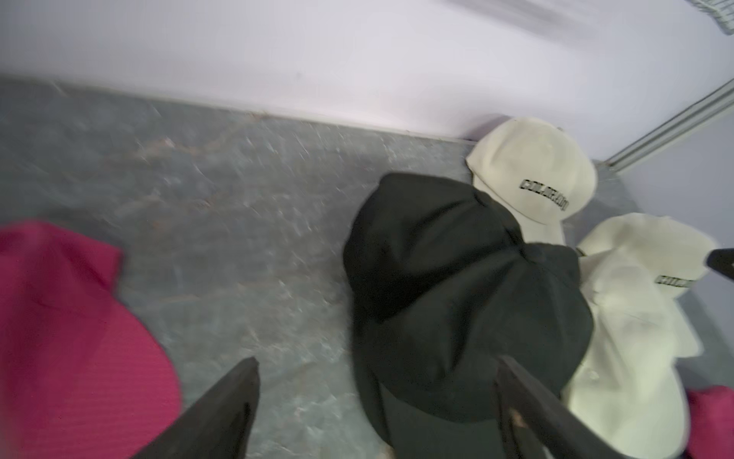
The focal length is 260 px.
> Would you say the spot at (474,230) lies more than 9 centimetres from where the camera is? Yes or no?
Yes
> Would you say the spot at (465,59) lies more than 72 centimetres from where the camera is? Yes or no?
No
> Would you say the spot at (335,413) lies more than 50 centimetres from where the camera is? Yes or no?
No
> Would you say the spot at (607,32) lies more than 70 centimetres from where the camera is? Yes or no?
No
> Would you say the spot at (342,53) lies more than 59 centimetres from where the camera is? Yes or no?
No
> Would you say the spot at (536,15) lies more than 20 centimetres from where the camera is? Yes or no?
Yes
